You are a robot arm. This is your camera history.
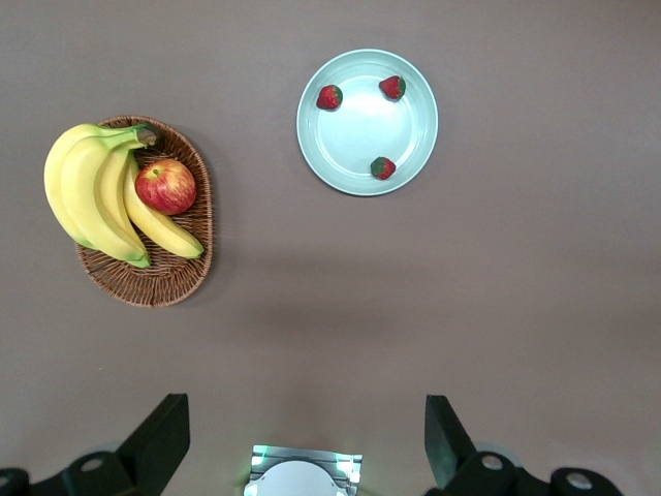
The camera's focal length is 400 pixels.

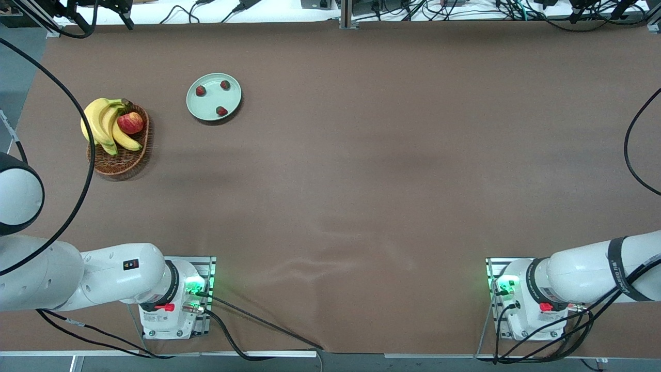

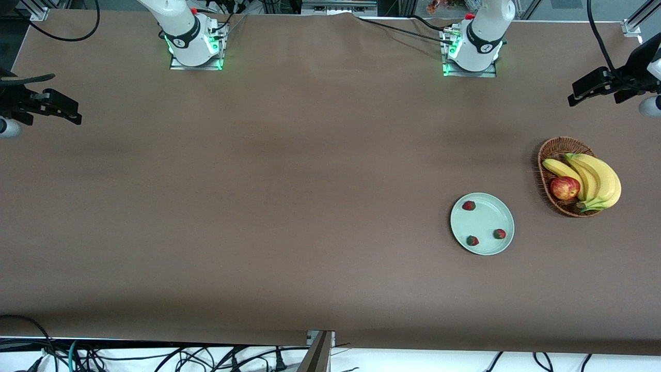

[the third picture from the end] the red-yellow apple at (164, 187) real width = 3.1 inches.
